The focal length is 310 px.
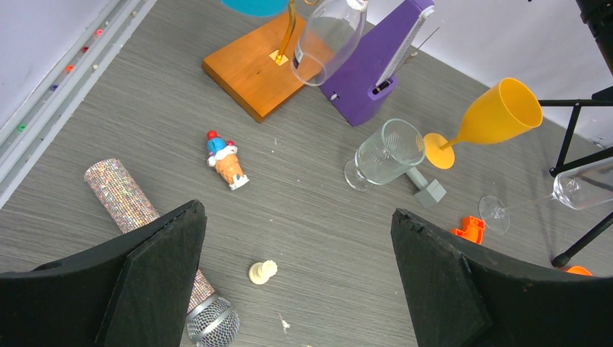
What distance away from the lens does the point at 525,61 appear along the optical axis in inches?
27.18

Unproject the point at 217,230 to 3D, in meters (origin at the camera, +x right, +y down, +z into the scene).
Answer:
(-0.108, 0.070, 0.383)

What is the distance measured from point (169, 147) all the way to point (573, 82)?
87.4 centimetres

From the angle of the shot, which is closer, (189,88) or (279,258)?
(279,258)

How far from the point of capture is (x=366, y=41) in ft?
1.440

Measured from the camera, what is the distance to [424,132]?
1.943ft

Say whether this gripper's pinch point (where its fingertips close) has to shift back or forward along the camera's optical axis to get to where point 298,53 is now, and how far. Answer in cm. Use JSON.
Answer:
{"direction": "forward", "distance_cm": 20.6}

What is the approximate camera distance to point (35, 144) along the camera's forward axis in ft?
1.218

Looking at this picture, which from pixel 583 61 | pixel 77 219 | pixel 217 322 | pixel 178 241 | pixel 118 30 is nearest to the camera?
pixel 178 241

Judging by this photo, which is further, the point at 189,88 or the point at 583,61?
the point at 583,61

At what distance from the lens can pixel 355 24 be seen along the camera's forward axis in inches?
12.16

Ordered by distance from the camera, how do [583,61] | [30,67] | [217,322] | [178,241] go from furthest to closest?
1. [583,61]
2. [30,67]
3. [217,322]
4. [178,241]

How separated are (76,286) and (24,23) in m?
0.456

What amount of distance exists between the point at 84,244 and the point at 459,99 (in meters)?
0.709

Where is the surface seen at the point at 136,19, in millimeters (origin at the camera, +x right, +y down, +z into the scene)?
(-250, -227, 454)

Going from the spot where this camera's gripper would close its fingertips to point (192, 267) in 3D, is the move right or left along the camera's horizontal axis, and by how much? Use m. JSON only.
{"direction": "left", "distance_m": 0.044}

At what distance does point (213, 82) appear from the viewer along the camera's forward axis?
1.513ft

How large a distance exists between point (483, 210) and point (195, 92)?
53.1 cm

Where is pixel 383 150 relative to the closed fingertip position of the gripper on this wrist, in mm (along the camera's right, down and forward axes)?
(99, -48, 239)

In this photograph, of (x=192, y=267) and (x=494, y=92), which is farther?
(x=494, y=92)

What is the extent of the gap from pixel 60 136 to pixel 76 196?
0.251ft

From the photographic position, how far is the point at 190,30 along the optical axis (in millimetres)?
483

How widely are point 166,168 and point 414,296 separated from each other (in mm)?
350

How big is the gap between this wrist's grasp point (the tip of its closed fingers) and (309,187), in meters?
0.304

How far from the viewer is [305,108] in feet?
1.666

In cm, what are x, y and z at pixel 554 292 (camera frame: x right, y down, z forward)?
(4.4, 2.1, 5.4)

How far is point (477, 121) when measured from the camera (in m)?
0.470
